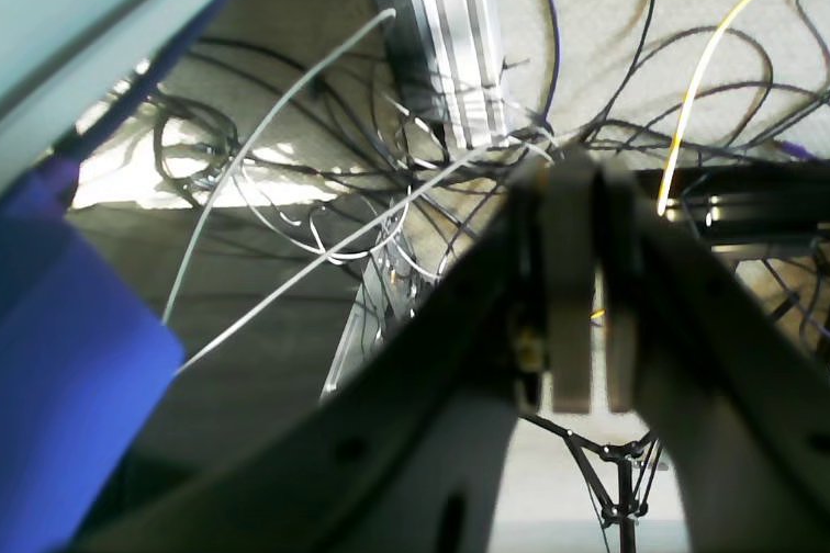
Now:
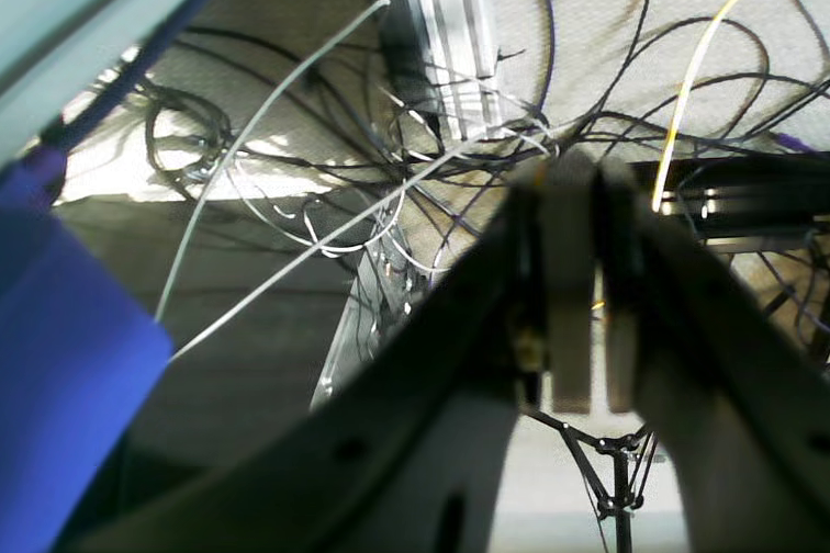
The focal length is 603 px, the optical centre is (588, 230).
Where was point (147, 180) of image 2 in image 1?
[155, 187]
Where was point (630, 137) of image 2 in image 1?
[634, 145]
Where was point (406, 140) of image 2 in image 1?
[412, 148]
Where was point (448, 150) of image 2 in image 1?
[454, 159]
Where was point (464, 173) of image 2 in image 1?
[470, 181]
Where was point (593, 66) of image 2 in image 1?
[597, 75]
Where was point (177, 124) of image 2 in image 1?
[184, 132]
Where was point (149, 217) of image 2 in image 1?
[156, 224]
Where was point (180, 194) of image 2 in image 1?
[187, 201]
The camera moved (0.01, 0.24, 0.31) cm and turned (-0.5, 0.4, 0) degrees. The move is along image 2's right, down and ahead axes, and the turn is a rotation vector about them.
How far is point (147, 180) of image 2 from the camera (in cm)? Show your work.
Same point in image 1: (155, 187)
Lens distortion: small
Without the rotation = (155, 187) rotated by (0.5, -0.4, 0) degrees = (148, 181)
Disparity in x = 148 − 147 = 1 px, too small to triangulate
Estimated depth ≈ 71.2 cm
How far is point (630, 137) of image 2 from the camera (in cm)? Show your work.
Same point in image 1: (634, 145)
Lens distortion: small
Without the rotation = (634, 145) rotated by (0.5, -0.4, 0) degrees = (630, 140)
Disparity in y = 140 − 137 = 3 px, too small to triangulate
Estimated depth ≈ 66.1 cm
